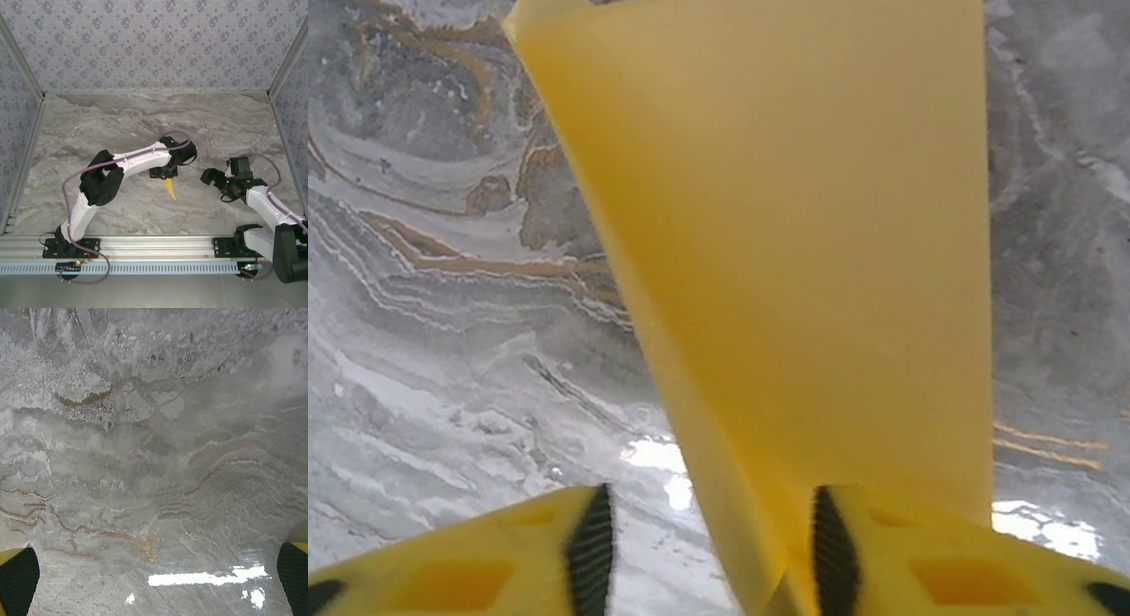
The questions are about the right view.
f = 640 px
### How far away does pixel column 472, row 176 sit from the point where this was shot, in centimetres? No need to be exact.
12 cm

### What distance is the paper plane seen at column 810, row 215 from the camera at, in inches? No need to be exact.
4 in

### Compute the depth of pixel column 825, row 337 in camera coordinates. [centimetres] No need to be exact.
11 cm

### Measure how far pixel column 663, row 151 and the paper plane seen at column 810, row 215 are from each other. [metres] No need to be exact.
0.03 m

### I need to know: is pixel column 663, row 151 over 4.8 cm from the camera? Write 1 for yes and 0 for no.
1

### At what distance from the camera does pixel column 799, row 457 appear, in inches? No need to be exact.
5 in

